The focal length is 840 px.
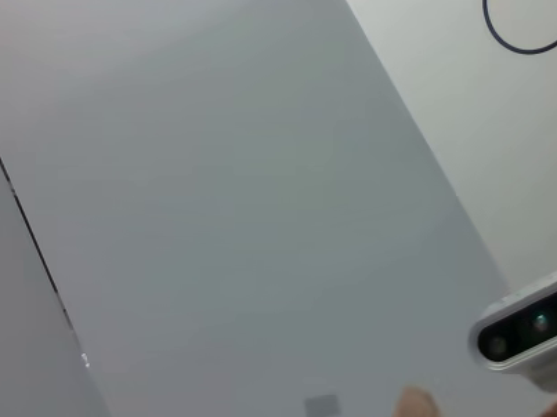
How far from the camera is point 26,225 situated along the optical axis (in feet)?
3.067

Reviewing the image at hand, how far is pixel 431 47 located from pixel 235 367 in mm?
1483

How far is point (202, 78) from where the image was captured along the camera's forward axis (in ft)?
2.928

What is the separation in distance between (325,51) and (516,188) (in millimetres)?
1343

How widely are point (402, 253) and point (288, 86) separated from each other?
20.6 cm

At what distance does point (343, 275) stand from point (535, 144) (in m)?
1.374

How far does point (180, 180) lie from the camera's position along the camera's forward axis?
0.893 meters

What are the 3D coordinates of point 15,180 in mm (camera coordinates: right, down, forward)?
(-298, -32, 941)

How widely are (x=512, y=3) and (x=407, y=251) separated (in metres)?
1.479

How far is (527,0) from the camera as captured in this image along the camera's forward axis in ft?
6.939

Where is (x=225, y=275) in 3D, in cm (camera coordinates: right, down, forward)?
(-5.5, 7.0, 87.5)

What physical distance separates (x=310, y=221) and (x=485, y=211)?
134.3cm

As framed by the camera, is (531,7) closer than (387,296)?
No

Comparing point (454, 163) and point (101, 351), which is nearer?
point (101, 351)

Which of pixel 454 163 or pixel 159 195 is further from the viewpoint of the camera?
pixel 454 163

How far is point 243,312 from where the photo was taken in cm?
86.8

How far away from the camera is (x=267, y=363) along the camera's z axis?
0.859 m

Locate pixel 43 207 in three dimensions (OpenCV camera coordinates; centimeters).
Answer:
(-26.3, -0.1, 93.2)

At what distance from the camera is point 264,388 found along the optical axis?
858mm

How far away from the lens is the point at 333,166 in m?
0.852

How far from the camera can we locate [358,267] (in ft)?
2.757
